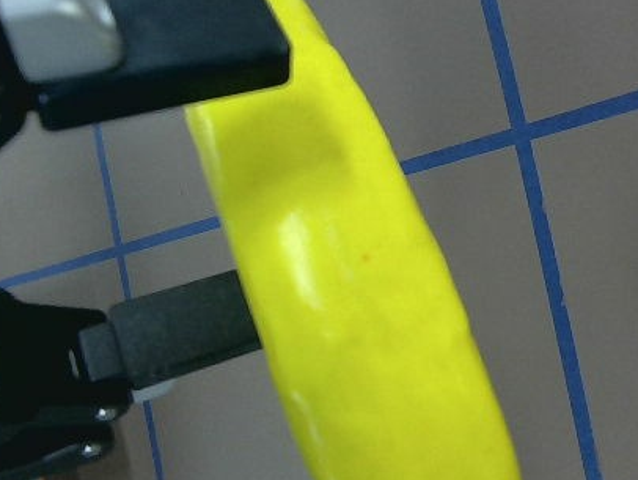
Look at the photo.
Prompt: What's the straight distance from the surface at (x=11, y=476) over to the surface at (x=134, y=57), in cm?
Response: approximately 11.6 cm

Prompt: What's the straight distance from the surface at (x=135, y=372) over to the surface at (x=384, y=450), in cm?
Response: approximately 7.9 cm

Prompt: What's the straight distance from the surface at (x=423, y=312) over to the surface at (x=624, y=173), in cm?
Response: approximately 30.0 cm

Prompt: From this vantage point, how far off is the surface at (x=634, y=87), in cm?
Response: approximately 38.5 cm

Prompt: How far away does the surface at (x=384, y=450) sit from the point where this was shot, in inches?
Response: approximately 5.2 in

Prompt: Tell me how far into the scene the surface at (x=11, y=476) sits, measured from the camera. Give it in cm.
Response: approximately 18.0 cm

